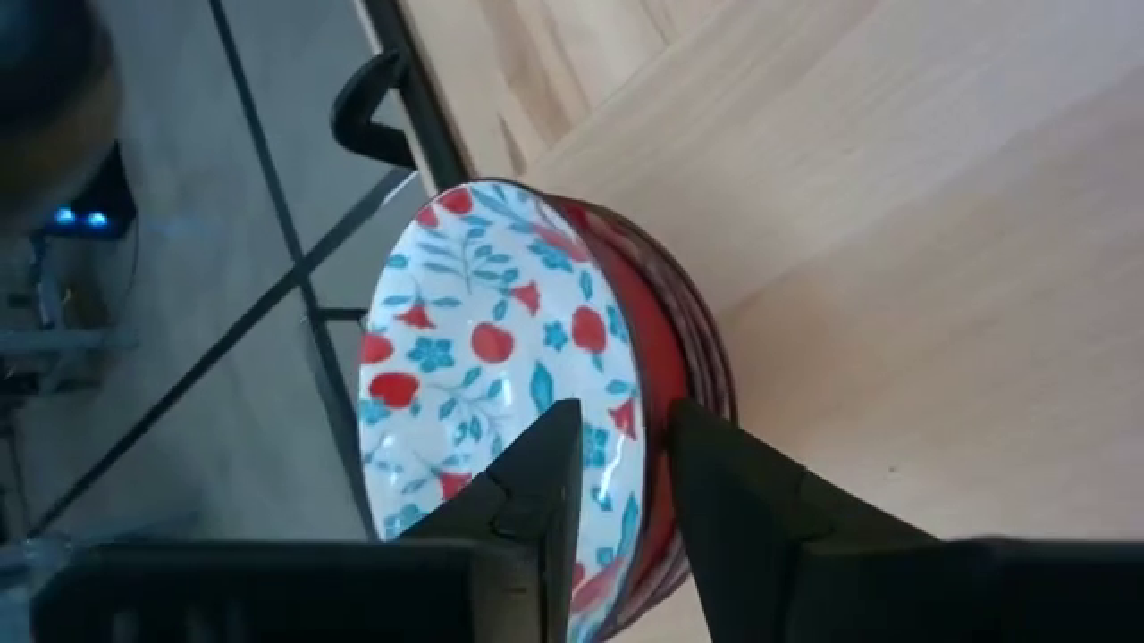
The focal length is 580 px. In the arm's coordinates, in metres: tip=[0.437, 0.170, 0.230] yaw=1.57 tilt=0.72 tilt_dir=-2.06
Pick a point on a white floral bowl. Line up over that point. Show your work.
White floral bowl: pixel (497, 327)
Spot straight below the gripper: (789, 380)
Error right in the image ≈ -0.071 m
Error up in the image ≈ 0.017 m
Image right, in the arm's axes = (cos(yaw), sin(yaw)) = (cos(1.57), sin(1.57)) = (0.001, 1.000)
Image up, in the arm's axes = (-sin(yaw), cos(yaw)) = (-1.000, 0.001)
Move = error right * image right + error up * image up = -0.071 * (0.001, 1.000) + 0.017 * (-1.000, 0.001) = (-0.017, -0.071) m
Goal = tip + move = (0.437, 0.170) + (-0.017, -0.071) = (0.420, 0.099) m
Length of the move = sqrt((-0.017)^2 + (-0.071)^2) = 0.073 m
Lined up before the move (within 0.02 m)? 0.073 >= 0.02, so no
